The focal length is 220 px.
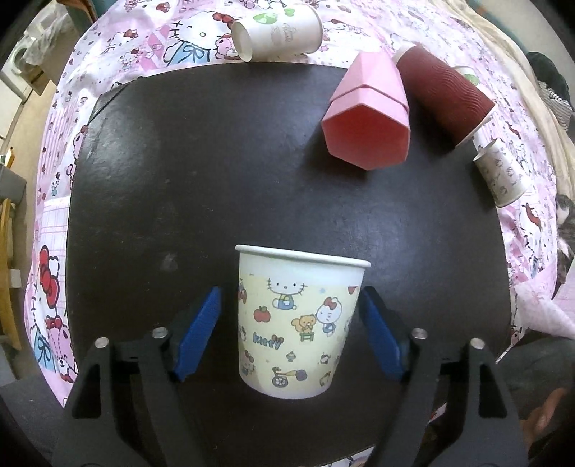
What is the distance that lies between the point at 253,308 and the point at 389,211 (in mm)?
137

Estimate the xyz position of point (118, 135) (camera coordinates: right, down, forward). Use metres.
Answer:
(-0.160, -0.089, 0.147)

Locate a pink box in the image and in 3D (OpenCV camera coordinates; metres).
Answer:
(366, 119), at (0.050, -0.072, 0.125)

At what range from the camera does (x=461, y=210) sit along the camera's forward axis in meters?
0.189

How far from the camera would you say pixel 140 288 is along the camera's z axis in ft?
0.431

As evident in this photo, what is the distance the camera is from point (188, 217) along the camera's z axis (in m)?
0.147

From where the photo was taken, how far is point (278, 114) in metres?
0.174

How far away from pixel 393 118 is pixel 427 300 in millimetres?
154

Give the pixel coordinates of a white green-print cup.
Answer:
[276,30]

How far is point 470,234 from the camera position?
0.610 ft

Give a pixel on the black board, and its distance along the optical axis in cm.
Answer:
(215, 179), 15.5 cm

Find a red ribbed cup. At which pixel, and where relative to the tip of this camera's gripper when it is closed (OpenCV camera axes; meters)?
(446, 100), offset (0.171, -0.175, 0.033)

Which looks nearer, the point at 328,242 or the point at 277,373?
the point at 277,373

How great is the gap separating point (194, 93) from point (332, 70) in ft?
0.503

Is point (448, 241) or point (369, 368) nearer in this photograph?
point (369, 368)

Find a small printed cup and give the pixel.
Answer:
(501, 174)

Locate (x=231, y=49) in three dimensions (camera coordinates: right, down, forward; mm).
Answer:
(-66, -212, 188)

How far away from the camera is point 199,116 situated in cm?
16.3

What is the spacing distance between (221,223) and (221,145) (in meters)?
0.063

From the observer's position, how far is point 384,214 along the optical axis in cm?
17.2

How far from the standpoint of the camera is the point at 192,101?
0.165 m

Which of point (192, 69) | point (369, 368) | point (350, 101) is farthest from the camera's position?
point (192, 69)

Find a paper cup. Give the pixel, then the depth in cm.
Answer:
(298, 319), 8.7 cm
